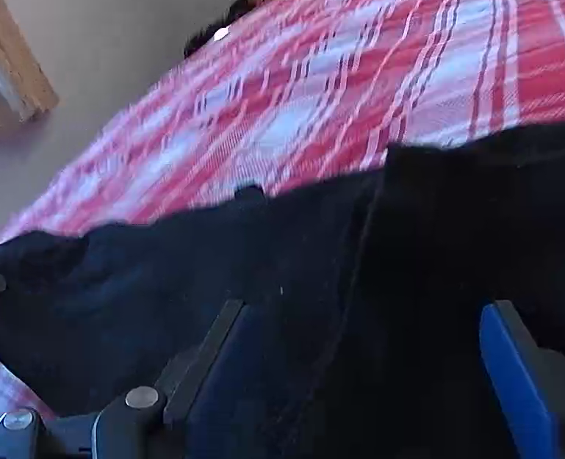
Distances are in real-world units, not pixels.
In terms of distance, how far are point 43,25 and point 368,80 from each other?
1.717 metres

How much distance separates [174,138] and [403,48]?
0.944 feet

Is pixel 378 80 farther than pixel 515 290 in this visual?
Yes

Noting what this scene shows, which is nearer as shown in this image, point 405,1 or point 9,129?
point 405,1

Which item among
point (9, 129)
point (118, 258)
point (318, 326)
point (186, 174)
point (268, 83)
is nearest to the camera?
point (318, 326)

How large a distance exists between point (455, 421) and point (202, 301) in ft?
0.449

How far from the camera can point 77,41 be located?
1.661 m

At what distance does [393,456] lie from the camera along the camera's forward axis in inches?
4.28

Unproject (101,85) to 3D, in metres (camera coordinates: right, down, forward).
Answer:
(-0.792, -0.584, 1.752)

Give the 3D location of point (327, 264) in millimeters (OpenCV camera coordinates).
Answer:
(18, 14, 178)

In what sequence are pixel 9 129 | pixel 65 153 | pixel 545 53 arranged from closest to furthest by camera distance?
1. pixel 545 53
2. pixel 9 129
3. pixel 65 153

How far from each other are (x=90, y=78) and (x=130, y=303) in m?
1.762

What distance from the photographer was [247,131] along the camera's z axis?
1.387 ft

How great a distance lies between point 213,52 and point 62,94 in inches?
38.13

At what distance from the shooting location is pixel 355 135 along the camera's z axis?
0.284 m

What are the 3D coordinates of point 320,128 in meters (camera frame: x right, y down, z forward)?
(0.029, -0.078, 0.344)

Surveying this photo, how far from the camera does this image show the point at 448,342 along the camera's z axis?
119mm

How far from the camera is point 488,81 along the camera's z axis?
220 mm

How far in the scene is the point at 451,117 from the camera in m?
0.214

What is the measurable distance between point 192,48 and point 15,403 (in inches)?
67.72

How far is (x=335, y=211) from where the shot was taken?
0.195 metres

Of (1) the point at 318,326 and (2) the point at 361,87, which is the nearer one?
(1) the point at 318,326

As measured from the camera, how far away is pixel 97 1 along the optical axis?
1737 mm
